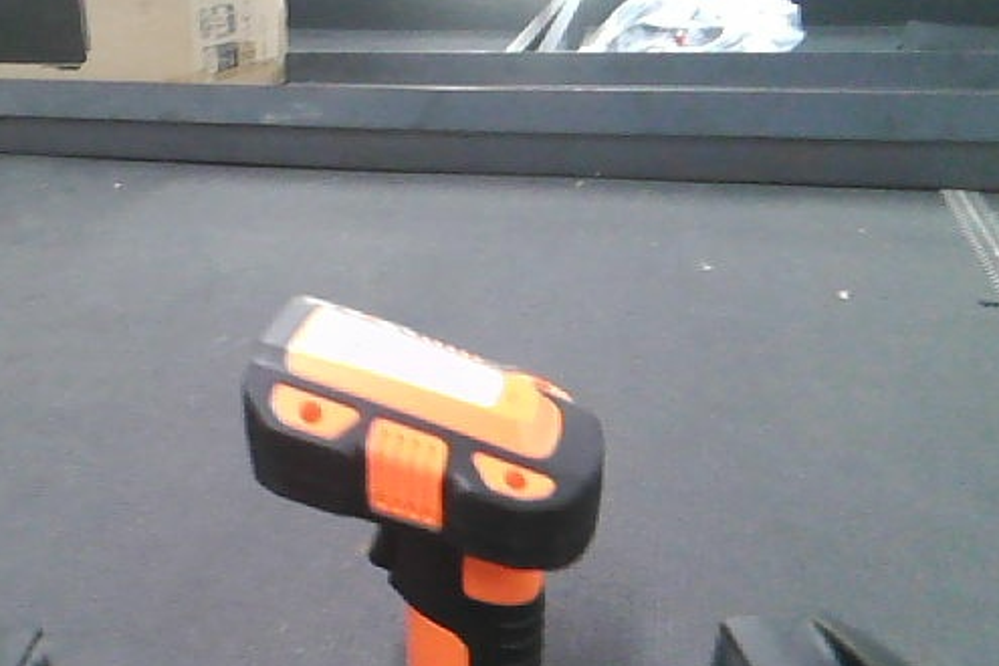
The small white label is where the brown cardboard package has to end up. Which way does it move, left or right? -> Right
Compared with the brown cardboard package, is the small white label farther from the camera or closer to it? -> Closer
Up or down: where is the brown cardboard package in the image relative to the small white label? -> Up
